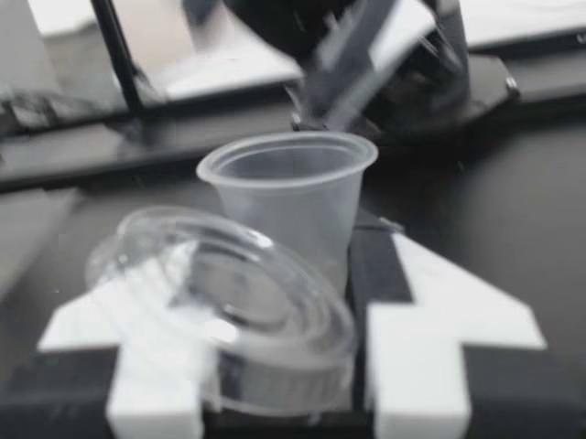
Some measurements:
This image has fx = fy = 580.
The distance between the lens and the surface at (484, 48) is 0.608 meters.
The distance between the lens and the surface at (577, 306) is 0.298 meters.
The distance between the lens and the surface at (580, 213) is 0.369 meters.
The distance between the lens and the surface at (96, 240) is 0.491 meters.
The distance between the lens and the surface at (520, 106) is 0.469 meters.
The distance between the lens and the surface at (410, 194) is 0.437 meters.
